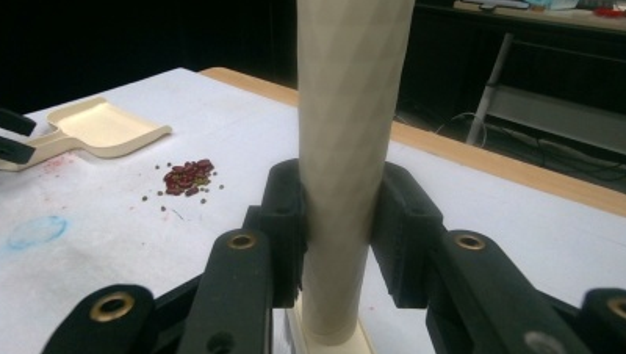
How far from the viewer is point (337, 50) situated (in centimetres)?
6.9

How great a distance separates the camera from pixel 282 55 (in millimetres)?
1568

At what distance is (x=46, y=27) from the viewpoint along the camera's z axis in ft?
3.233

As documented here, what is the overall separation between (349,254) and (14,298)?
1.022 ft

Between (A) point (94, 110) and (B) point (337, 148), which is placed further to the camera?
(A) point (94, 110)

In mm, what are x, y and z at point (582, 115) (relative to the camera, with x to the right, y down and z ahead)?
(1081, -247, 1371)

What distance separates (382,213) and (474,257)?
2.9 cm

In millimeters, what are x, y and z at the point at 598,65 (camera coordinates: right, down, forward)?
(1082, -424, 1301)

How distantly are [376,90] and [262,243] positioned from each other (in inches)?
1.62

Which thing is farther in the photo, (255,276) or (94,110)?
(94,110)

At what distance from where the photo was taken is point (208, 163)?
0.430 metres

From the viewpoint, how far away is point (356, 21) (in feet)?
0.215

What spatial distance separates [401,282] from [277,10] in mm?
1573

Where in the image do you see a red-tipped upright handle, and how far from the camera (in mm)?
[351,148], 81 mm

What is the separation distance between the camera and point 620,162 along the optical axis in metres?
1.595

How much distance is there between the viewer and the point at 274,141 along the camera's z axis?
1.583 ft

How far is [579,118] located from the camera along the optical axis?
1.383 metres

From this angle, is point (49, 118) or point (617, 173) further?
point (617, 173)
